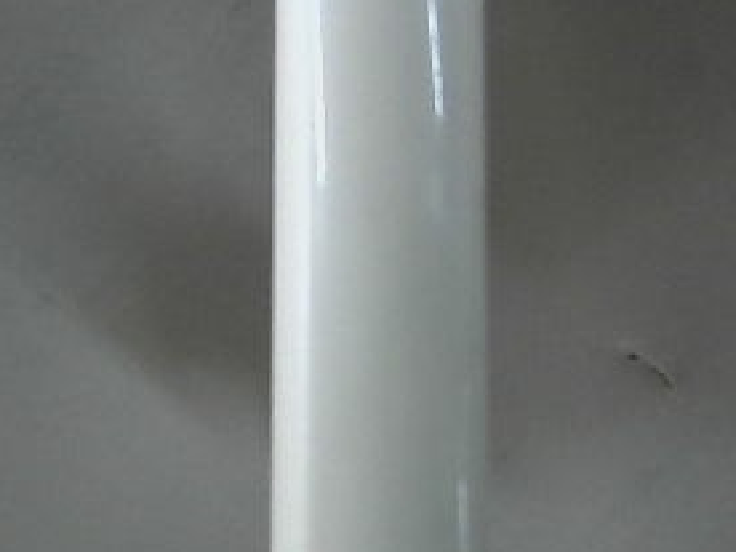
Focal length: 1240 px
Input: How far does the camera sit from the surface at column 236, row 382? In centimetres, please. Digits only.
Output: 21.0
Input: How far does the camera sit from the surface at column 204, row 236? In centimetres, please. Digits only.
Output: 20.5
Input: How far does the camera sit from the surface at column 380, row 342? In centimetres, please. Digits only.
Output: 12.8
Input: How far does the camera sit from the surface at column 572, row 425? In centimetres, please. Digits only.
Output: 21.0
